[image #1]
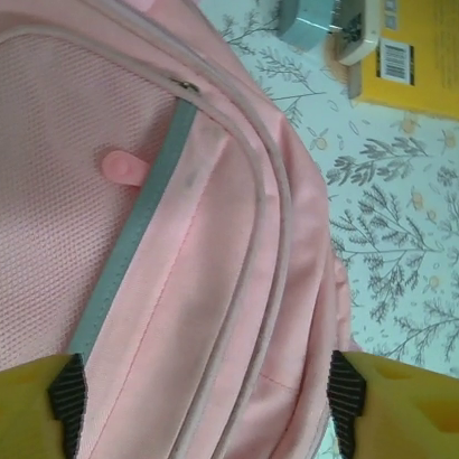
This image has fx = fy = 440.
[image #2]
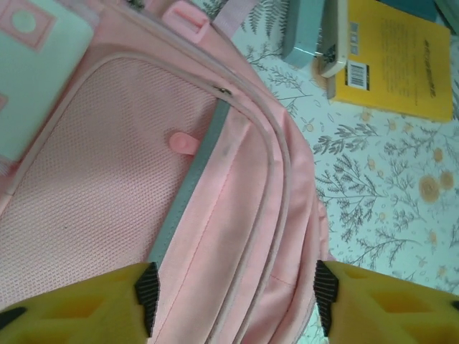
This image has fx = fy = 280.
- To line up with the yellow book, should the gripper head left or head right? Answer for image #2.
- Right.
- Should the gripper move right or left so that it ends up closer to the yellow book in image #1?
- Right.
